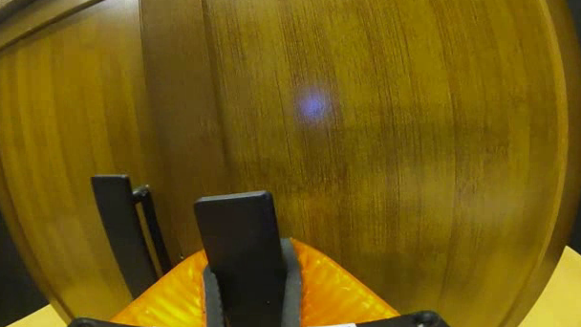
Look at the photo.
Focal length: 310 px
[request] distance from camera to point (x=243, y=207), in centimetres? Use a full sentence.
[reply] Point (x=243, y=207) has a depth from the camera of 11.5 cm.
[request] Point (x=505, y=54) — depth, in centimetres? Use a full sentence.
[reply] The estimated depth of point (x=505, y=54) from the camera is 13.2 cm.
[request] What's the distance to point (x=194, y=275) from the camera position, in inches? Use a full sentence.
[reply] From where the picture was taken, point (x=194, y=275) is about 4.7 in away.
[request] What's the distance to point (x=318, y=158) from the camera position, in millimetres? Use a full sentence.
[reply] Along the camera's viewing axis, point (x=318, y=158) is 148 mm out.
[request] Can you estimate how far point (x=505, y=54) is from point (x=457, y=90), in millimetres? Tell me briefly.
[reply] Straight-line distance, point (x=457, y=90) to point (x=505, y=54): 44 mm.
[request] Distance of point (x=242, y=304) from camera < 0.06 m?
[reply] No
